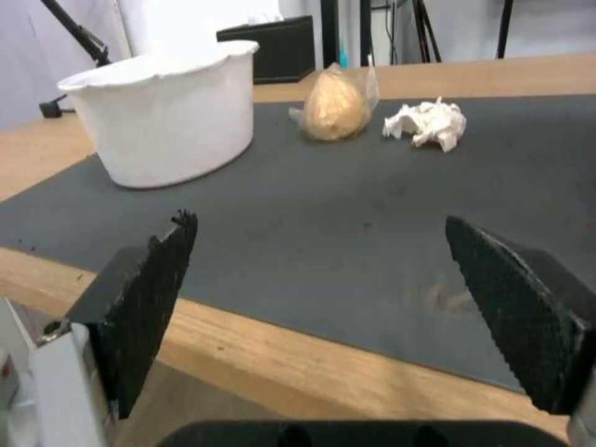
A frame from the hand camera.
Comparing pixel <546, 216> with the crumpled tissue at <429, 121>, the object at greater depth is the crumpled tissue at <429, 121>.
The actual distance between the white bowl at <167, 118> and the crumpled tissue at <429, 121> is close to 28 centimeters.
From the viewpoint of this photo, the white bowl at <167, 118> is 31 centimeters away.
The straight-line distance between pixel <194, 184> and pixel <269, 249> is 16 centimeters.
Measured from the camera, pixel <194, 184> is 36 centimeters away.
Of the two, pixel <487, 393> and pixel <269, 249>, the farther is pixel <269, 249>.
